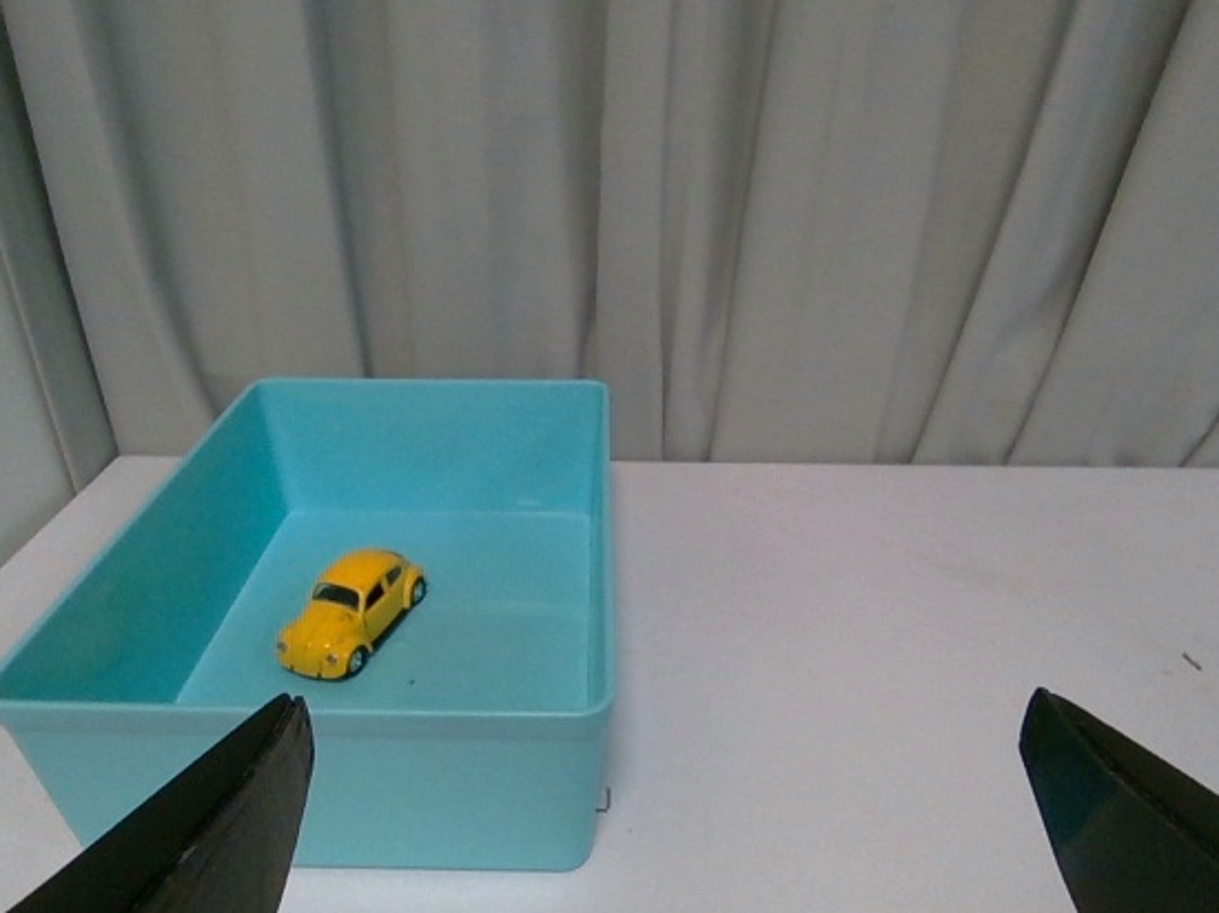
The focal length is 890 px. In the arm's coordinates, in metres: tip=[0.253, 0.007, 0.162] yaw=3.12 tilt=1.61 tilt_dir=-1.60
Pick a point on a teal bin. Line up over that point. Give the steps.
Teal bin: at (524, 785)
Where the gripper would land: below the picture
Offset right in the picture ≈ -0.023 m
Offset up in the picture ≈ 0.170 m
Picture right, in the arm's axes = (cos(yaw), sin(yaw)) = (cos(3.12), sin(3.12)) = (-1.000, 0.022)
Picture up, in the arm's axes = (-sin(yaw), cos(yaw)) = (-0.022, -1.000)
Move = offset right * picture right + offset up * picture up = -0.023 * (-1.000, 0.022) + 0.170 * (-0.022, -1.000) = (0.019, -0.171) m
Goal = tip + move = (0.253, 0.007) + (0.019, -0.171) = (0.272, -0.164) m
Length of the move = sqrt(0.019^2 + (-0.171)^2) = 0.172 m
Lined up before moving (within 0.02 m)? 0.172 >= 0.02, so no
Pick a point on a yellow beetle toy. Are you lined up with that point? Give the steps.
Yellow beetle toy: at (349, 610)
Where the gripper would land: below the picture
Offset right in the picture ≈ -0.120 m
Offset up in the picture ≈ 0.303 m
Picture right, in the arm's axes = (cos(yaw), sin(yaw)) = (cos(3.12), sin(3.12)) = (-1.000, 0.022)
Picture up, in the arm's axes = (-sin(yaw), cos(yaw)) = (-0.022, -1.000)
Move = offset right * picture right + offset up * picture up = -0.120 * (-1.000, 0.022) + 0.303 * (-0.022, -1.000) = (0.113, -0.306) m
Goal = tip + move = (0.253, 0.007) + (0.113, -0.306) = (0.366, -0.299) m
Length of the move = sqrt(0.113^2 + (-0.306)^2) = 0.326 m
Lined up (within 0.02 m)? 0.326 >= 0.02, so no
